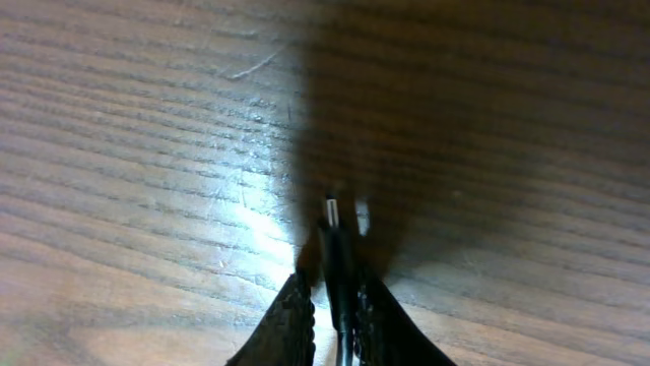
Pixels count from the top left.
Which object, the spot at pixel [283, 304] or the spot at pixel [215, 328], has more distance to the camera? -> spot at pixel [215, 328]
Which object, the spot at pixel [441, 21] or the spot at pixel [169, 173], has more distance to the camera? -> spot at pixel [169, 173]
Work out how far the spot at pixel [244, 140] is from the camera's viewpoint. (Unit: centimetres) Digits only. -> 8.0
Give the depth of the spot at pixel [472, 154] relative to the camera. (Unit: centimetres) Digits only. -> 7.3
